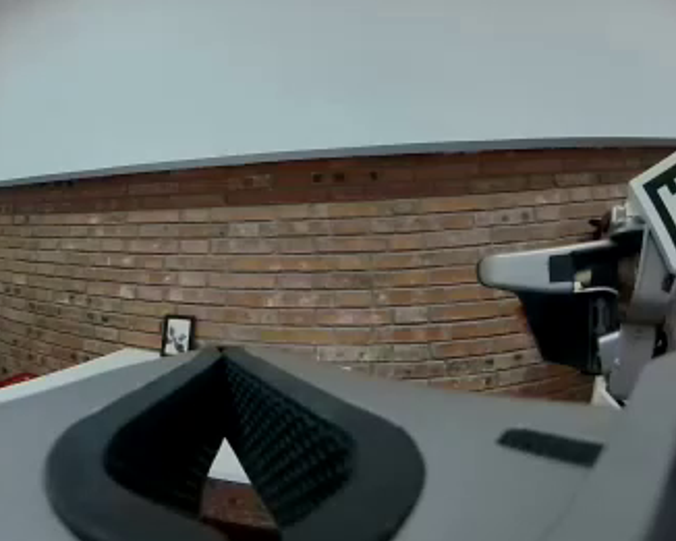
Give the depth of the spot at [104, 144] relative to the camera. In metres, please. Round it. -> 0.86 m.
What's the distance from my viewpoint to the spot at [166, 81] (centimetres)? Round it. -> 87 cm.
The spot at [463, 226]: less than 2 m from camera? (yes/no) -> Yes.
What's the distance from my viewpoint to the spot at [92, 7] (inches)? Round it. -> 33 in.
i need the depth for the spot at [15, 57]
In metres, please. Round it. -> 0.79 m.
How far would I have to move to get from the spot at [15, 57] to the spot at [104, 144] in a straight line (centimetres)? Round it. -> 103 cm.
